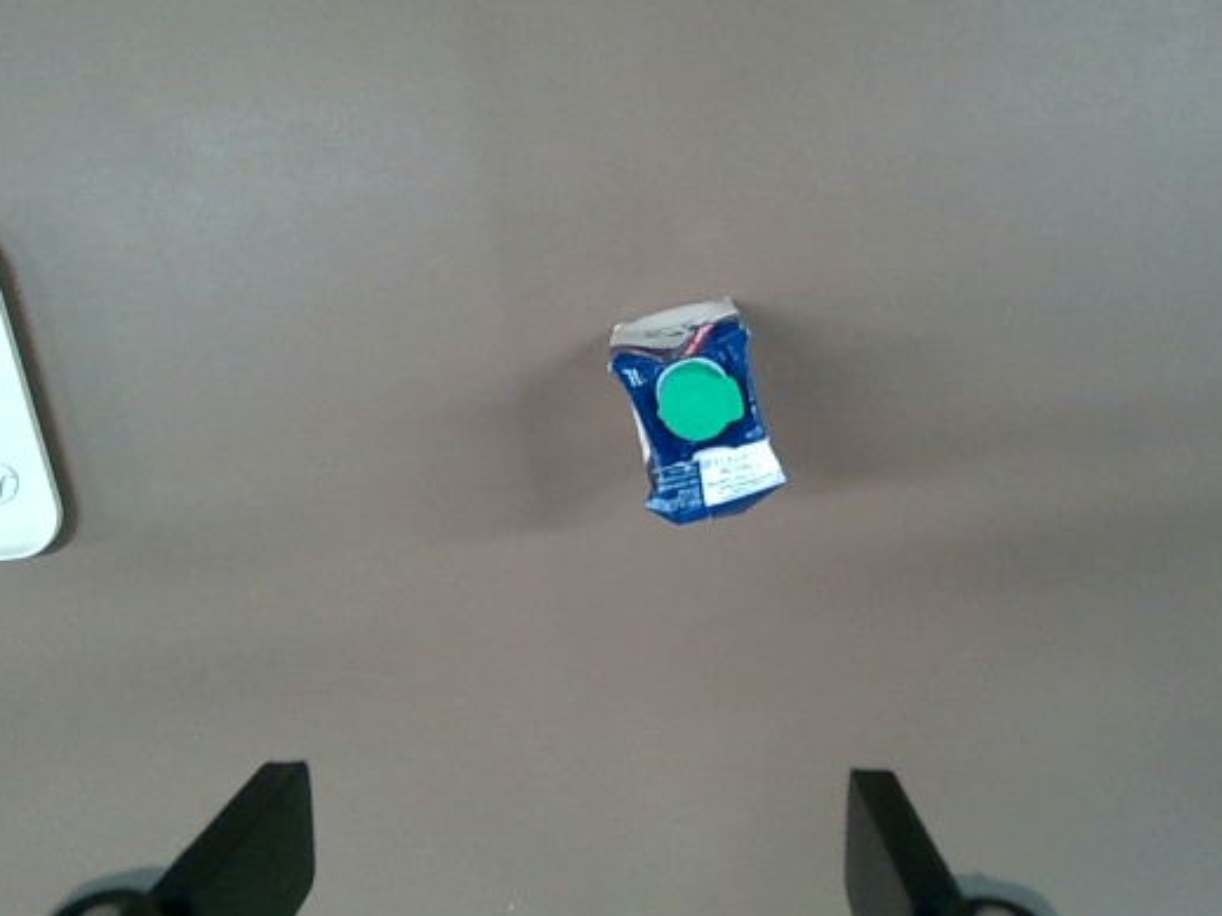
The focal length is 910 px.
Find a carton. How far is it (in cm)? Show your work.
Pixel: (695, 417)
Edge pixels: (640, 427), (754, 398)
Size in pixels = √((754 − 640)² + (427 − 398)²) = 118 px
True size ≈ 4.9 cm
Distance = focal length × true size / size in pixels = 910 × 4.9 / 118 = 37.8 cm
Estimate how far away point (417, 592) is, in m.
0.613
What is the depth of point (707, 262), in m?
0.556
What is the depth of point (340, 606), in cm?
61.6
